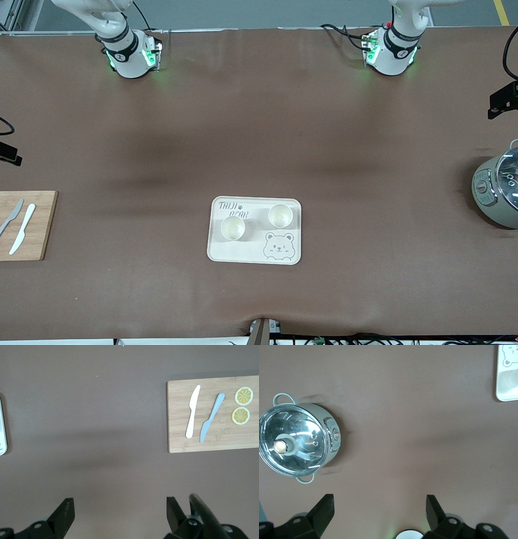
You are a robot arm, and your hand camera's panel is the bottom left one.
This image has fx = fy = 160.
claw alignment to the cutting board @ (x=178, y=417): Right by 171 millimeters / up by 101 millimeters.
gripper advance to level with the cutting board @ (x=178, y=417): 361 millimeters.
